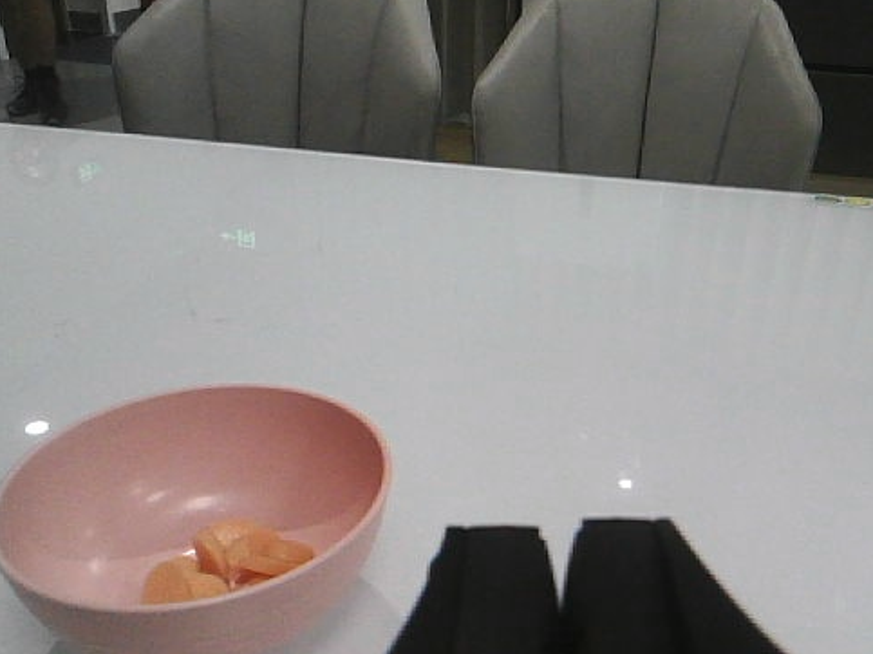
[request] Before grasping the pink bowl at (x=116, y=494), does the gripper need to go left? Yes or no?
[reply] yes
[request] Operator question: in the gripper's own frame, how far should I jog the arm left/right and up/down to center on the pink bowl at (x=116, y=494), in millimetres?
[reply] 168 to the left, then 105 down
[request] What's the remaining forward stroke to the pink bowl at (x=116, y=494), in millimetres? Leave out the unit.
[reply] 206
